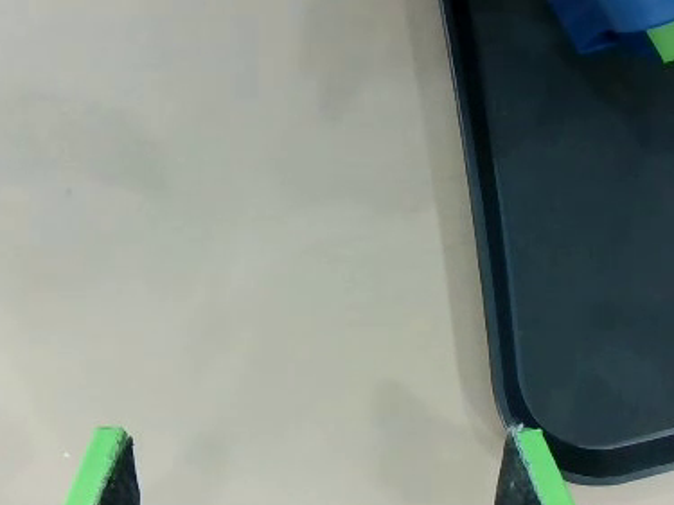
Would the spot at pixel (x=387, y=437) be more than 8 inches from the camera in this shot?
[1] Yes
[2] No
1
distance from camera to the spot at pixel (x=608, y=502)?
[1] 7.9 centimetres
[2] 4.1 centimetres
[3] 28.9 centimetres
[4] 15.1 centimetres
3
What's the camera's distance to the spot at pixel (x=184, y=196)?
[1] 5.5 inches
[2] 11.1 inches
2
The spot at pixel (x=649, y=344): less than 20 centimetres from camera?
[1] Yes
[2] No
2
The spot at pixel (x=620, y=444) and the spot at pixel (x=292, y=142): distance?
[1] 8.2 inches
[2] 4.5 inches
1
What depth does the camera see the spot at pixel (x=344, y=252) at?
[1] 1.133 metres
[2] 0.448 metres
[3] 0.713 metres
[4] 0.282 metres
4
